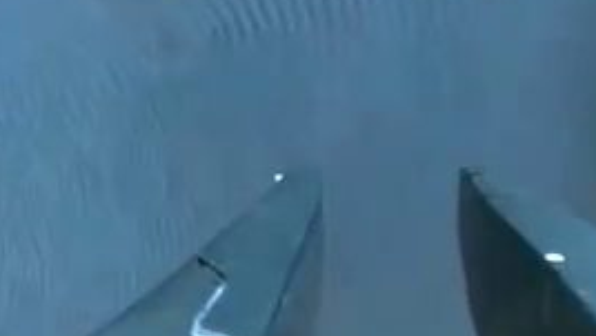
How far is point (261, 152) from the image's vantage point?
0.263 meters

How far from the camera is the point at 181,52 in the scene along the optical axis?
268 mm

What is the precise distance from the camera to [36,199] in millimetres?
274

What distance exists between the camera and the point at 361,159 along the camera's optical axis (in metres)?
0.258

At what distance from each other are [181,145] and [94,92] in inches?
1.53

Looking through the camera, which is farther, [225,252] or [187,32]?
[187,32]

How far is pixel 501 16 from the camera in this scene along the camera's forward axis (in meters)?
0.252

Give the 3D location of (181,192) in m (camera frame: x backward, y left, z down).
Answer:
(-0.267, 0.042, 0.008)

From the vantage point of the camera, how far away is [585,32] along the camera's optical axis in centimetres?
24.8

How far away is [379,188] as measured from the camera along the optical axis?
0.845ft

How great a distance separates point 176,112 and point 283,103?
39mm

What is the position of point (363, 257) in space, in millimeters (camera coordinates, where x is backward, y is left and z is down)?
(-258, -23, 30)

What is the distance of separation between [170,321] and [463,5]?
214 mm

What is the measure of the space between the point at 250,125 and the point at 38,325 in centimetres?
10.4

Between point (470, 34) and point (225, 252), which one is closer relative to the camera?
point (225, 252)

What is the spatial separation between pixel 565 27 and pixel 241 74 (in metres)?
0.118

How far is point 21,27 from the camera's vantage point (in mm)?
276

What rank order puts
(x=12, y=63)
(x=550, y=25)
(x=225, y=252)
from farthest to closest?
(x=12, y=63)
(x=550, y=25)
(x=225, y=252)

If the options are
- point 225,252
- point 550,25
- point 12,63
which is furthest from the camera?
point 12,63

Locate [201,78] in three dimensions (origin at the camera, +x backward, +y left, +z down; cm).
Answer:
(-26.7, 3.5, -3.3)

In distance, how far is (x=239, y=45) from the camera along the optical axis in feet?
0.869

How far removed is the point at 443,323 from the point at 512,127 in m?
0.072
